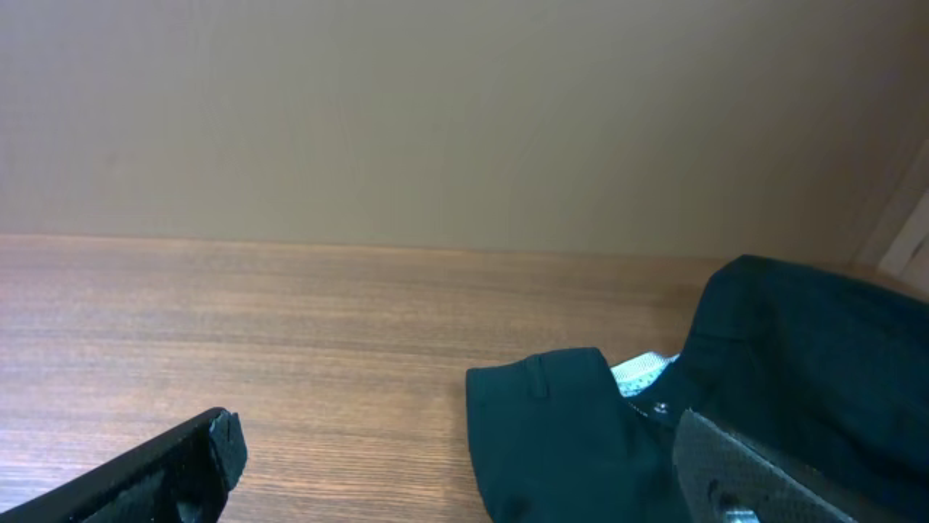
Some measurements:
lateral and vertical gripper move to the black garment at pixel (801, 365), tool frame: right 225 mm, then down 120 mm
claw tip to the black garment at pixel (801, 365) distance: 313 mm
